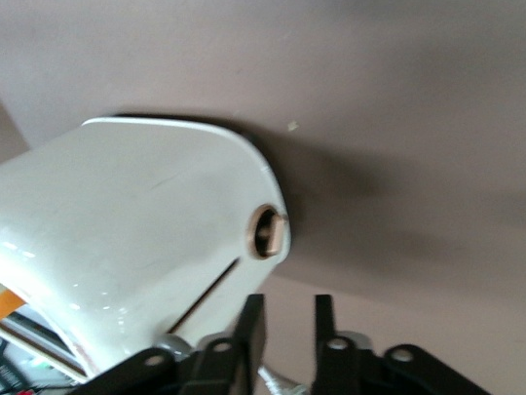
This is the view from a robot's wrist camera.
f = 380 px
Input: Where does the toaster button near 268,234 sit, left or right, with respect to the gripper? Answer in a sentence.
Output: For alignment with the toaster button near 268,234, the direction of travel is left.
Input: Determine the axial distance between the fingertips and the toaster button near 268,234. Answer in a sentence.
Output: Projected onto the approach axis, the distance from the fingertips to the toaster button near 268,234 comes to 11.1 cm.
